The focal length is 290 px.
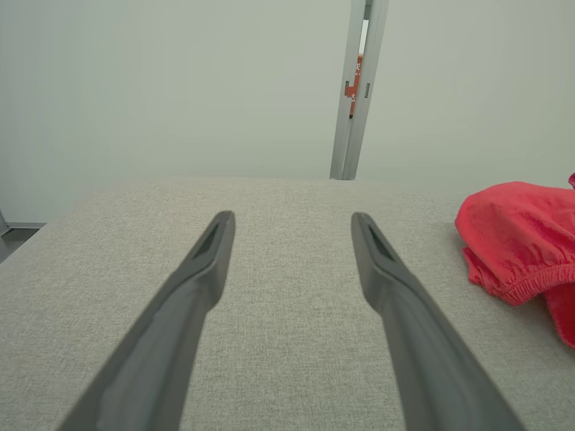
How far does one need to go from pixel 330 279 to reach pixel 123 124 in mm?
689

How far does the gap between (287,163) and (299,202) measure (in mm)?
405

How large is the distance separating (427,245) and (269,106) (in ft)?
1.74

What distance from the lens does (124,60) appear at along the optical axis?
63.8cm

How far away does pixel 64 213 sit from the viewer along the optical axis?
1.296 ft

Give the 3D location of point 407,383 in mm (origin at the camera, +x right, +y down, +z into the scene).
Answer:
(26, 37, 64)

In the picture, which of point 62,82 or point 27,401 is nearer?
point 27,401

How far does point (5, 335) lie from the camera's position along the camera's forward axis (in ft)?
0.73

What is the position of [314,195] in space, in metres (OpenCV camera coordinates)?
(0.041, -0.031, 0.436)

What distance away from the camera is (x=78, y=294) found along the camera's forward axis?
258 mm

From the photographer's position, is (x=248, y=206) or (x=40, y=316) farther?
(x=248, y=206)

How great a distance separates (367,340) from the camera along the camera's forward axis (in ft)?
0.77

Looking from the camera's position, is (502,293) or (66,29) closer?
(502,293)

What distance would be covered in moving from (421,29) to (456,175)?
412mm

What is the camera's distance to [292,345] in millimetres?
227

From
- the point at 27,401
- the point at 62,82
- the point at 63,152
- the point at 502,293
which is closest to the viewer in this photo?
the point at 27,401

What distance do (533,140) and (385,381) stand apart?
92.9 cm

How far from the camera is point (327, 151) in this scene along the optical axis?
2.581 ft

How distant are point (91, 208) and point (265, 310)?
1.017 feet

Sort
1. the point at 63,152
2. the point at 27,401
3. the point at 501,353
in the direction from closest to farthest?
the point at 27,401, the point at 501,353, the point at 63,152

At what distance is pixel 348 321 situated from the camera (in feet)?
0.81

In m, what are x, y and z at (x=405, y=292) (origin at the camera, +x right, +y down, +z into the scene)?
(0.030, 0.020, 0.075)

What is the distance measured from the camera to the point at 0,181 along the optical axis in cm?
76.2
